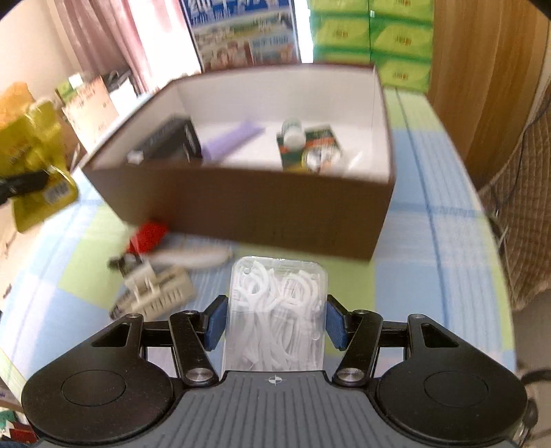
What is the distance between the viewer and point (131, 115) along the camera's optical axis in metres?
0.31

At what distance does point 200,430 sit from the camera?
0.04 m

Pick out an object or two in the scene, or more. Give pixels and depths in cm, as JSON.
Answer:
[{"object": "purple tube", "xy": [234, 138], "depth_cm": 38.0}, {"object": "green carded pack", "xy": [310, 148], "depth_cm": 35.7}, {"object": "brown box", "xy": [276, 210], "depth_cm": 21.6}]

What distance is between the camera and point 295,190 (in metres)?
0.19

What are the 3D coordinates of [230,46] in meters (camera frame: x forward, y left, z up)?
(0.431, 0.094, 0.407)

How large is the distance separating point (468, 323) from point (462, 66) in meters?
0.65

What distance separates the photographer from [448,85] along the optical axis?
0.48 m

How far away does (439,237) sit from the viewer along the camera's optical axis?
25.2cm

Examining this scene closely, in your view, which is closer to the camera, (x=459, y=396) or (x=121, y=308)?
(x=459, y=396)

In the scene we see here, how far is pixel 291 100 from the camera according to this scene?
0.37 m

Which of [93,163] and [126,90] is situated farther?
[126,90]

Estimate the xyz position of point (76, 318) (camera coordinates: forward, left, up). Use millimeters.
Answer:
(261, 269, -109)

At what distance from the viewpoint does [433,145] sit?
33.5 centimetres

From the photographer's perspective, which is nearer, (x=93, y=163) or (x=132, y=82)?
(x=93, y=163)

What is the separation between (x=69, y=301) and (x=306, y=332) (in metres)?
0.35

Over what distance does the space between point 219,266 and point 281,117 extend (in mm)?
273

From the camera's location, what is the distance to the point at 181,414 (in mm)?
42

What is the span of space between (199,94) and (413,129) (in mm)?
375
